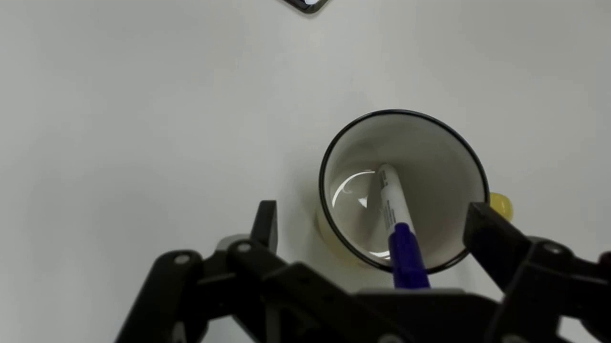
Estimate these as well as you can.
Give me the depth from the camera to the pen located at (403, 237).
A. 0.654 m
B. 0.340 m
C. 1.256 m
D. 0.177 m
D

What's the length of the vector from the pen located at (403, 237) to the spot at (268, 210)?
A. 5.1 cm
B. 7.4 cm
B

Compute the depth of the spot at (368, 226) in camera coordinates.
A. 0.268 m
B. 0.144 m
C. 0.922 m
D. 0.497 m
A

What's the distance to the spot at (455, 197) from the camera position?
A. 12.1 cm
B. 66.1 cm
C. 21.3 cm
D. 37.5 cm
C

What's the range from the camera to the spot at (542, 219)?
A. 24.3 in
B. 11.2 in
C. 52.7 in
B

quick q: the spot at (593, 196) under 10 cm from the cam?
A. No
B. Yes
A

